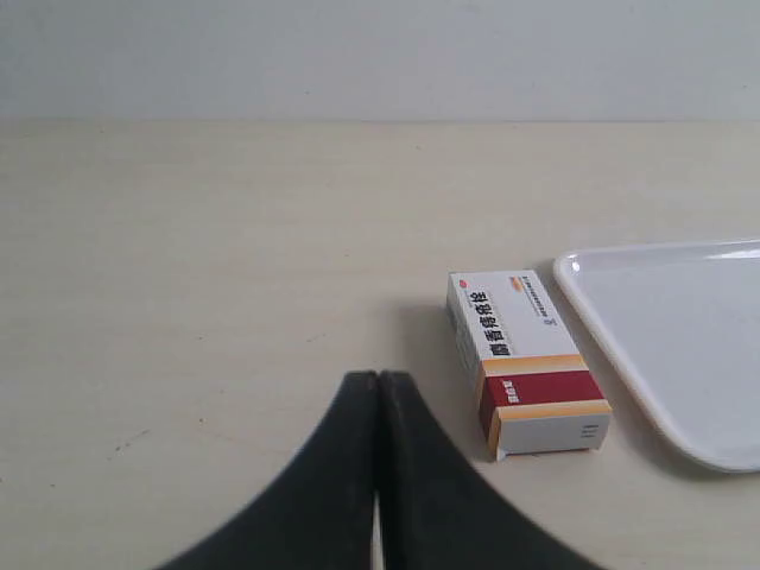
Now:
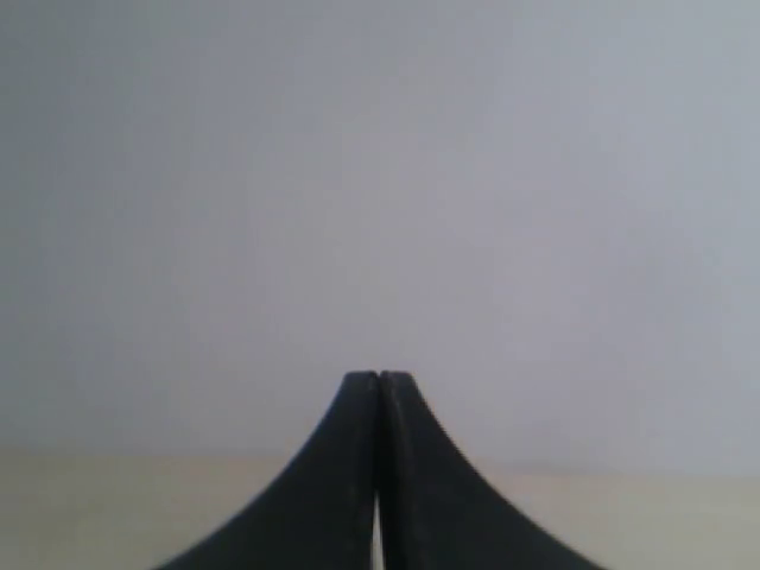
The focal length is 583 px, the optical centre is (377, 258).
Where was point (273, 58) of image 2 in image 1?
out of view
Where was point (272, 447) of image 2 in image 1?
[332, 87]
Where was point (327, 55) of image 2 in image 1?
out of view
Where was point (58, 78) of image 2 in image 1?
out of view
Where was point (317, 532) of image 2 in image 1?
on the gripper
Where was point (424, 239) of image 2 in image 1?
out of view
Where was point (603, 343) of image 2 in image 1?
out of view
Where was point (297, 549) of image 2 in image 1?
on the gripper
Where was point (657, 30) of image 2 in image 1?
out of view
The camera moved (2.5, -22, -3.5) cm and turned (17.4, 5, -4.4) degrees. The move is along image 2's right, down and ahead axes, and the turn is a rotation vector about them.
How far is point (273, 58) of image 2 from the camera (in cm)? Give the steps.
In image 1: out of view, so can't triangulate
Depth by eye: about 55.9 cm
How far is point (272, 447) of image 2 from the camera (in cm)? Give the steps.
In image 1: (332, 87)
Lens distortion: small
Without the rotation = (332, 87) rotated by (-17.4, -5, 4.4) degrees = (289, 263)
Shift in y = 263 - 447 = -184 px
Pixels from centre = 263 - 258 = 5 px
Depth = (focal length * move down - pixels from centre * move ahead) / shift = (583 * (-22) - 5 * (-3.5)) / (-184) = (-12826 - (-17.5)) / (-184) = -12808.5 / (-184) = 69.6 cm
